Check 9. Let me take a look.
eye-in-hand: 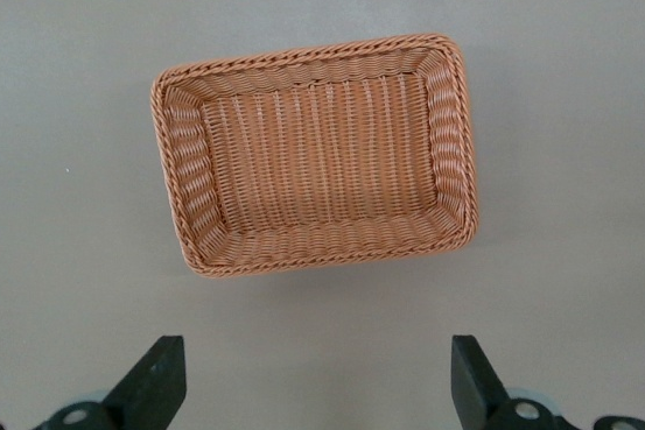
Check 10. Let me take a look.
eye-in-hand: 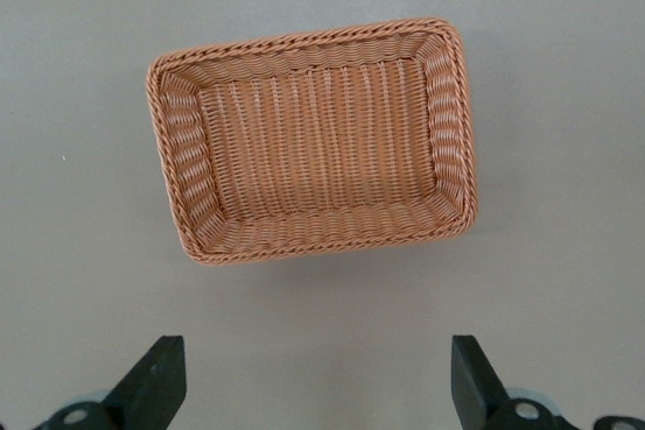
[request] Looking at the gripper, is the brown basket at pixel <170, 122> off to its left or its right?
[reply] From what I can see, left.
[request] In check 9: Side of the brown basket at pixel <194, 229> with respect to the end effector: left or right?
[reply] I'm going with left.
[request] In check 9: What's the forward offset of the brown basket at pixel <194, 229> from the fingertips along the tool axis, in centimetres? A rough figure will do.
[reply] The brown basket at pixel <194, 229> is 36 cm ahead.
